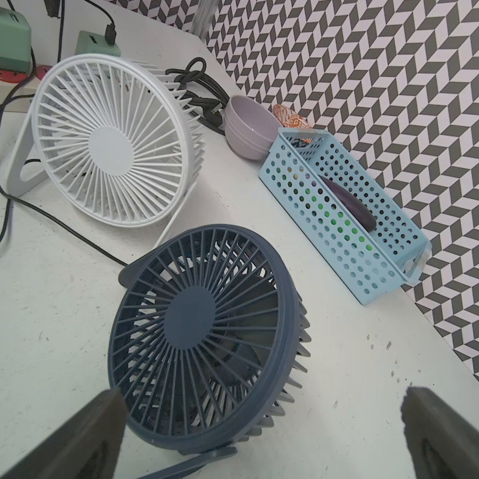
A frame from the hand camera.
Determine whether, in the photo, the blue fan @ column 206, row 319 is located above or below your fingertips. above
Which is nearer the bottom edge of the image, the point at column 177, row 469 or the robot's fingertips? the point at column 177, row 469
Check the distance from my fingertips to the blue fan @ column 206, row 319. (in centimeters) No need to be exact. 8
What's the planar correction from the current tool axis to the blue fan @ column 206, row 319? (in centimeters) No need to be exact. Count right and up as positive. -3, -3
